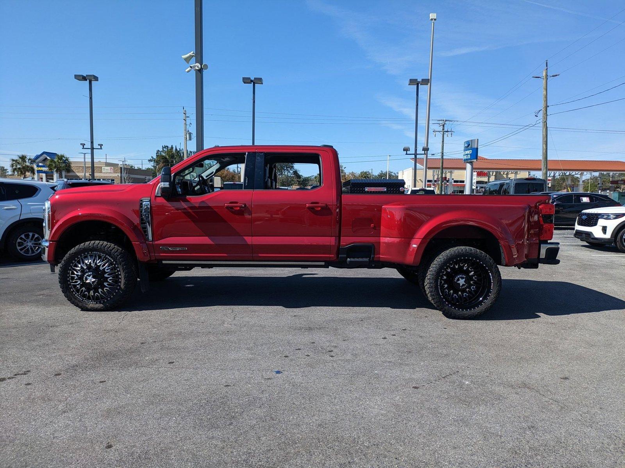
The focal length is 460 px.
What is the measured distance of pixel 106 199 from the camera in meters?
5.71

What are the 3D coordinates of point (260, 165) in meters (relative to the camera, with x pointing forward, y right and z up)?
(5.91, -0.66, 0.87)

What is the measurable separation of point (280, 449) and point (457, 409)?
51.3 inches

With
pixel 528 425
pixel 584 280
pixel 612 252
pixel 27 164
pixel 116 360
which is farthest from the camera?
pixel 27 164

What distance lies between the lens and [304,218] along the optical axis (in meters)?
5.72

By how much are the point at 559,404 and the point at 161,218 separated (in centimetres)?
458

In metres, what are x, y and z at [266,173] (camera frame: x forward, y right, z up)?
(6.00, -0.59, 0.79)

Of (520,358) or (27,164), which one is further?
(27,164)

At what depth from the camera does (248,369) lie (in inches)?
154

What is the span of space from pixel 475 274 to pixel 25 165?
73.1 metres

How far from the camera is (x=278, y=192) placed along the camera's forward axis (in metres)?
5.77

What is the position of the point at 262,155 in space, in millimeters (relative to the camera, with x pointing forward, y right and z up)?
(5973, -646, 1018)

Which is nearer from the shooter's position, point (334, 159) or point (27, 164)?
point (334, 159)

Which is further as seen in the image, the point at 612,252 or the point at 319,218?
the point at 612,252

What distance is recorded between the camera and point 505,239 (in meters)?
5.53

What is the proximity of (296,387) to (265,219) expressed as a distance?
2.59m

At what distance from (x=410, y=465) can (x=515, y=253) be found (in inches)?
146

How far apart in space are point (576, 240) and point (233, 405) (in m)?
14.9

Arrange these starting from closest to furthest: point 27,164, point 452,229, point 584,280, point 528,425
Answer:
point 528,425, point 452,229, point 584,280, point 27,164

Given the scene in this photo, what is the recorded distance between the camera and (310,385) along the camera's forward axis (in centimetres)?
362

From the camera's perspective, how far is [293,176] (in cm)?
673

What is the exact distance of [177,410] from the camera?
3.17m

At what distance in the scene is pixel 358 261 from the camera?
18.9 feet
